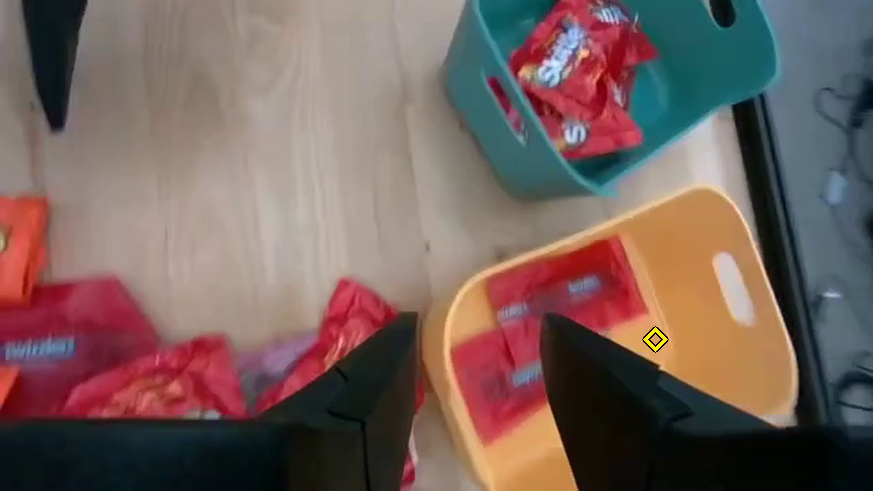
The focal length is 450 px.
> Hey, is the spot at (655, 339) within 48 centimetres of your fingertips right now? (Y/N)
Y
